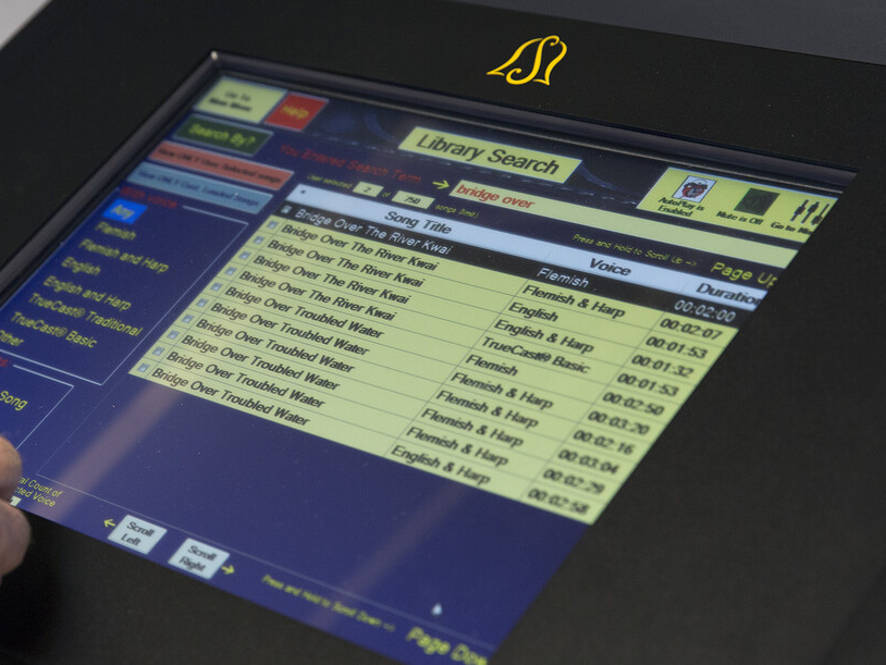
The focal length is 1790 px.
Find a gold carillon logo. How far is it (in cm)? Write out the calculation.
Pixel: (538, 63)
Edge pixels: (487, 75), (564, 44)
Span in pixels = sqrt((564 - 487)**2 + (75 - 44)**2) = 83 px
Physical span ~ 2.9 cm
Depth = focal length * physical span / span in pixels = 1790 * 2.9 / 83 = 62.5 cm
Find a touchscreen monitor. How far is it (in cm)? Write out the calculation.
Pixel: (374, 345)
Edge pixels: (4, 409), (831, 210)
Span in pixels = sqrt((831 - 4)**2 + (409 - 210)**2) = 851 px
Physical span ~ 27.7 cm
Depth = focal length * physical span / span in pixels = 1790 * 27.7 / 851 = 58.3 cm
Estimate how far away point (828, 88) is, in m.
0.569
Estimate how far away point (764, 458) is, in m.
0.509
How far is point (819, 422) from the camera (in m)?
0.509
